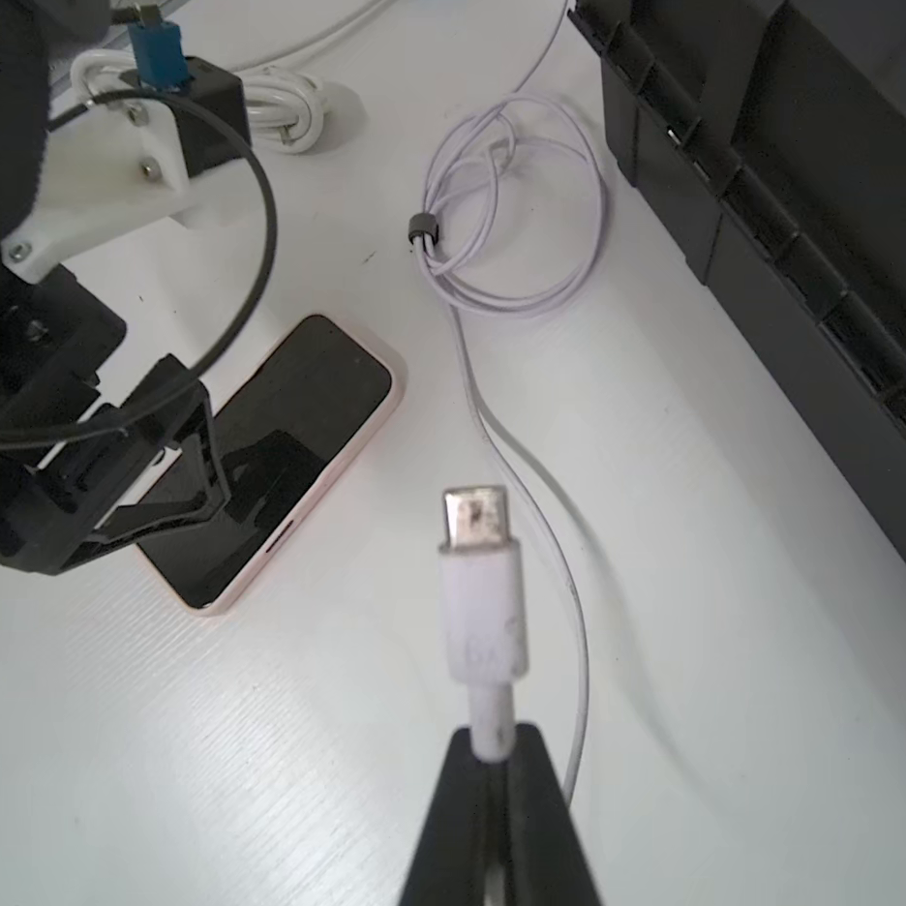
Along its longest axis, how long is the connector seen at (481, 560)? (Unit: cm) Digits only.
3.3
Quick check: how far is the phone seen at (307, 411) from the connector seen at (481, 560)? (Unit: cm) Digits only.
29.6
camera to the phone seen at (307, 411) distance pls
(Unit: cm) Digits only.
35.7
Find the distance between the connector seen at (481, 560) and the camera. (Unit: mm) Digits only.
78
